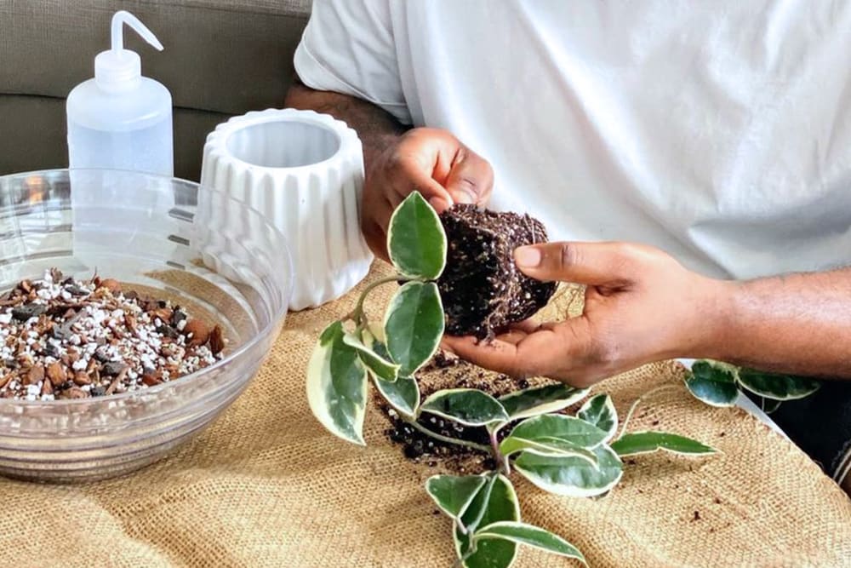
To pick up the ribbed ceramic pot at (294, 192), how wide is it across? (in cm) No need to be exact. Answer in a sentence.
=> The breadth of the ribbed ceramic pot at (294, 192) is about 13 centimetres.
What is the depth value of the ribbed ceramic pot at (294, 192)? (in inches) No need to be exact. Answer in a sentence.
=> The range from the camera to the ribbed ceramic pot at (294, 192) is 46 inches.
